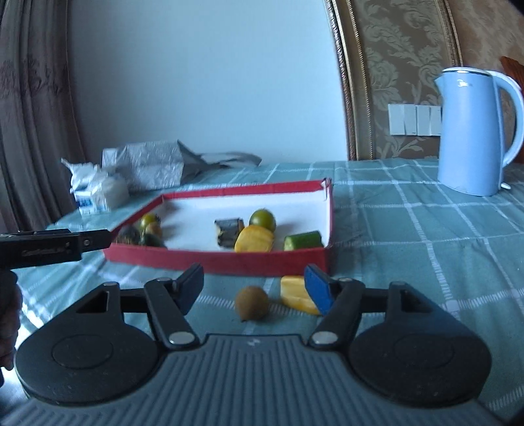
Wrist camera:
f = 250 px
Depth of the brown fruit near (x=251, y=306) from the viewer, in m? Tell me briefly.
Seen from the camera, the brown fruit near (x=251, y=306) lies at a depth of 0.184 m.
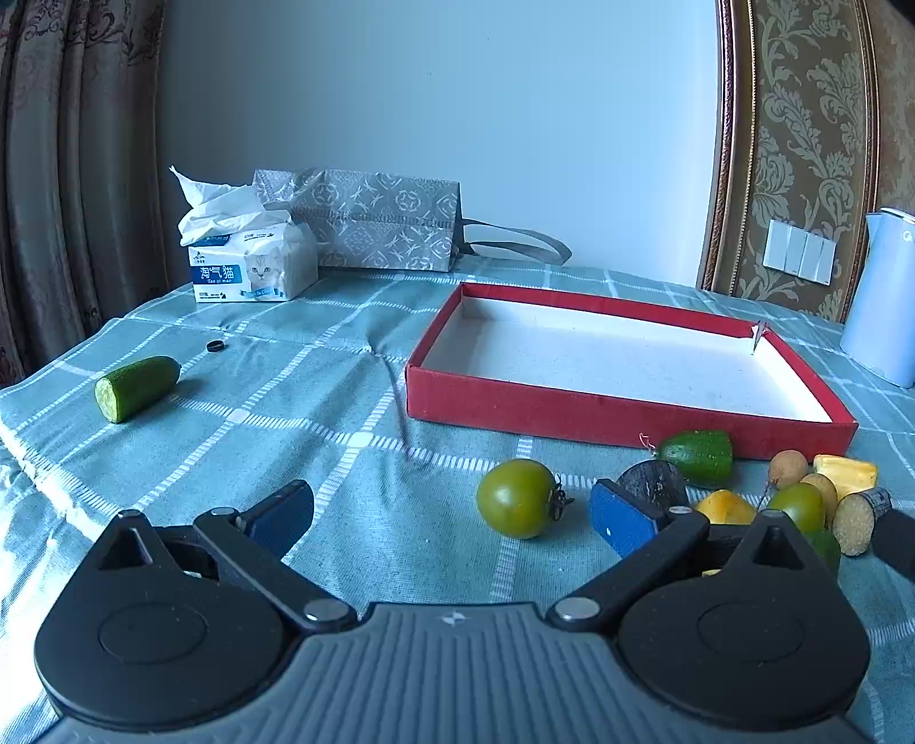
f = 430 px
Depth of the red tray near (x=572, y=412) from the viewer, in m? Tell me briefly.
Seen from the camera, the red tray near (x=572, y=412) lies at a depth of 0.230 m.
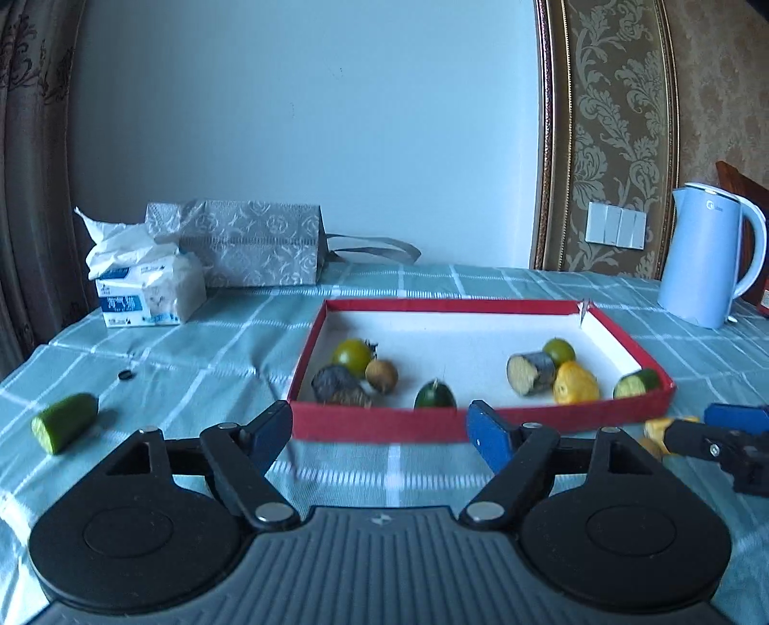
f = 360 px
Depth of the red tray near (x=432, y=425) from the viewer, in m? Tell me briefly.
Seen from the camera, the red tray near (x=432, y=425) lies at a depth of 0.225 m.
